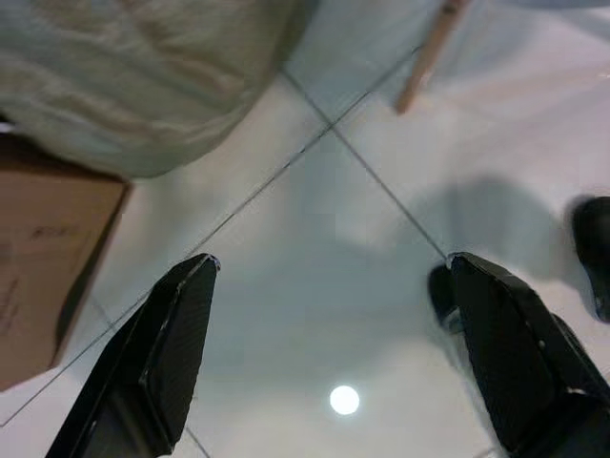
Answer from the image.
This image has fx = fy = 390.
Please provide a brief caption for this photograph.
Robot gripper above a tiled floor
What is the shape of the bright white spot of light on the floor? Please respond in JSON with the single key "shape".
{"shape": "round"}
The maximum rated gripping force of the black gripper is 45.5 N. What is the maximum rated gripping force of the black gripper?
The maximum rated gripping force of the black gripper is 45.5 N.
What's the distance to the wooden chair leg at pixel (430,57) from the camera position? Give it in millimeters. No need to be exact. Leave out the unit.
523
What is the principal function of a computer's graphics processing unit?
A graphics processing unit performs many calculations in parallel, chiefly to render images for display.
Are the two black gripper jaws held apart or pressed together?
The two black gripper jaws are held apart.
